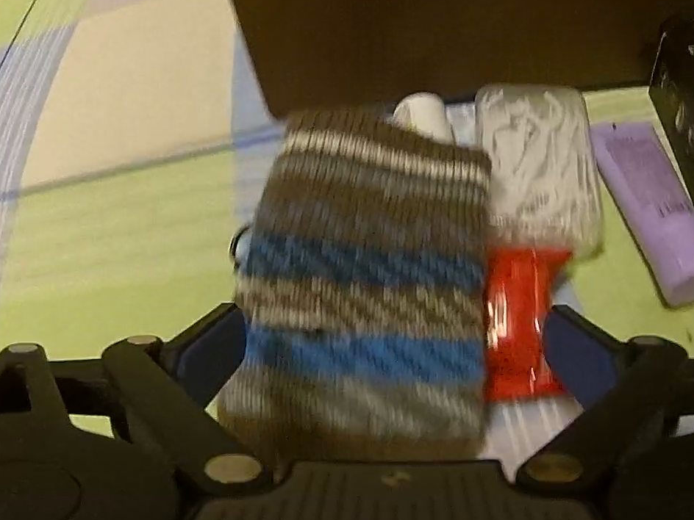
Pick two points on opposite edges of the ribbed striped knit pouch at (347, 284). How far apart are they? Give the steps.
True span ≈ 8.8 cm
Edge pixels: (236, 283), (484, 286)
Span in the image = √((484 − 236)² + (286 − 283)²) = 248 px
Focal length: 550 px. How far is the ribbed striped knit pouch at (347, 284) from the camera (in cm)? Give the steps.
Depth = focal length × true span ÷ span in the image = 550 × 8.8 ÷ 248 = 19.5 cm
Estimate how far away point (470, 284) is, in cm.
18.8
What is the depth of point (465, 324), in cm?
18.1
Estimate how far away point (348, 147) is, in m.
0.206
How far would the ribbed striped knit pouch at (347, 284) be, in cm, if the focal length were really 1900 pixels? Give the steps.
Depth = focal length × true span ÷ span in the image = 1900 × 8.8 ÷ 248 = 67.4 cm
